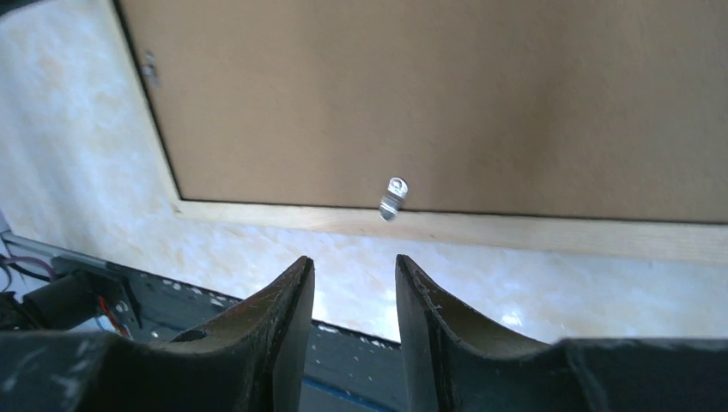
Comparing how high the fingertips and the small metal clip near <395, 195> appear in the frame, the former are lower.
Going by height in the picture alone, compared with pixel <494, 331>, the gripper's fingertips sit higher.
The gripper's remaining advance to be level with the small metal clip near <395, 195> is 4.5 centimeters.
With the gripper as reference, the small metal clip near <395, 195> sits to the right.
